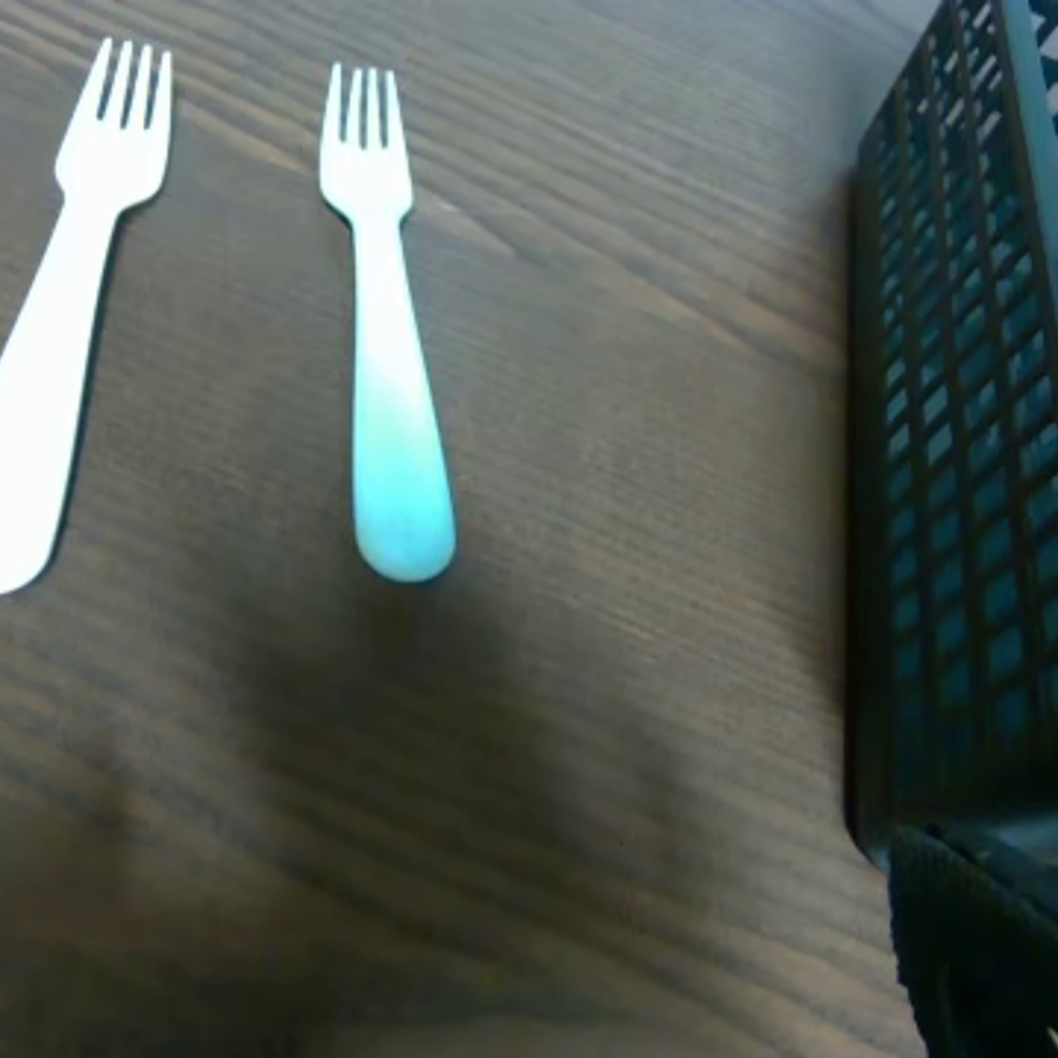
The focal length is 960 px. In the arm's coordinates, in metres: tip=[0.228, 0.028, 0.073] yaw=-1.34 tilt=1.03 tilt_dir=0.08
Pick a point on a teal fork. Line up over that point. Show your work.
Teal fork: at (383, 324)
Where the gripper would land: (304, 974)
Gap right in the picture ~ 0.006 m
Gap up in the picture ~ 0.152 m
Picture right, in the arm's axes = (cos(yaw), sin(yaw)) = (cos(-1.34), sin(-1.34)) = (0.229, -0.973)
Picture up, in the arm's axes = (-sin(yaw), cos(yaw)) = (0.973, 0.229)
Move = gap right * picture right + gap up * picture up = 0.006 * (0.229, -0.973) + 0.152 * (0.973, 0.229) = (0.149, 0.029) m
Target = tip + move = (0.228, 0.028) + (0.149, 0.029) = (0.377, 0.057) m
Length of the move = sqrt(0.149**2 + 0.029**2) = 0.152 m
Lined up before moving (within 0.02 m)? 0.152 >= 0.02, so no
